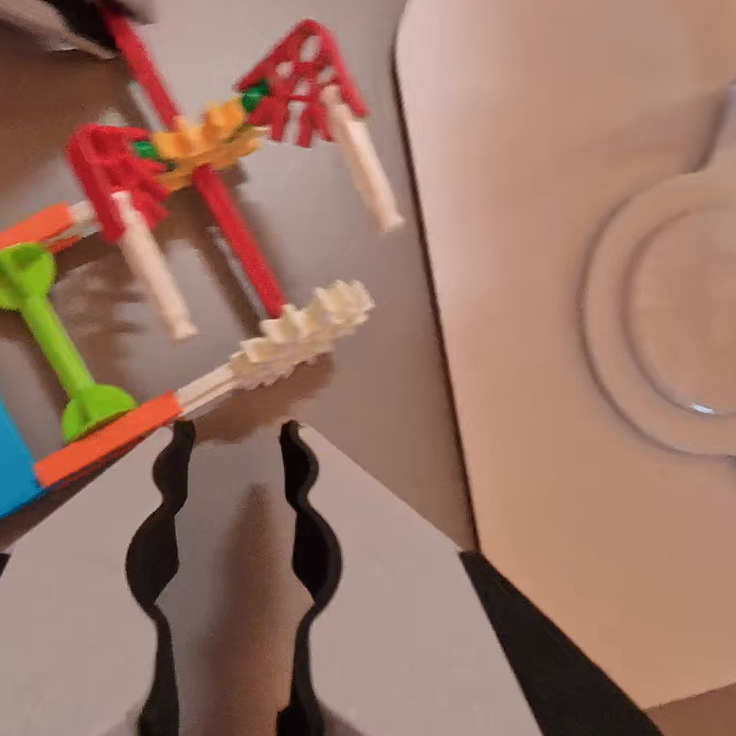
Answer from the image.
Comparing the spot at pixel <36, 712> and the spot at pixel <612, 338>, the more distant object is the spot at pixel <612, 338>.
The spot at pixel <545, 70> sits 0.222 m from the camera.
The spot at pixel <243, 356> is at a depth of 0.150 m.
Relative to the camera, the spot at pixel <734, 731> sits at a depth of 0.209 m.
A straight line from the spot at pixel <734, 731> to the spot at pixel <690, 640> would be 0.036 m long.
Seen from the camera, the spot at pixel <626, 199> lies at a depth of 0.225 m.
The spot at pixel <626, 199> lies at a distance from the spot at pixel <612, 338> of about 0.045 m.
